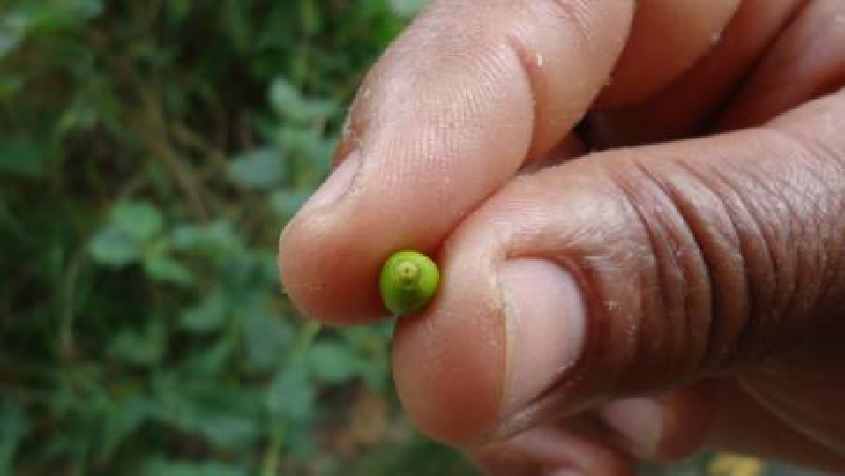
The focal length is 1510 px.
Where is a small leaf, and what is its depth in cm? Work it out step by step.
Location: (126, 233)
Opposite edges: (97, 261), (154, 207)
Apparent size = √((154 − 97)² + (261 − 207)²) = 79 px
True size ≈ 2.3 cm
Distance = focal length × true size / apparent size = 1510 × 2.3 / 79 = 44.0 cm
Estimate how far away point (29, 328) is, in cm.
48.9
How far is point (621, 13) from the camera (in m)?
0.357
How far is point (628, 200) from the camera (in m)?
0.306
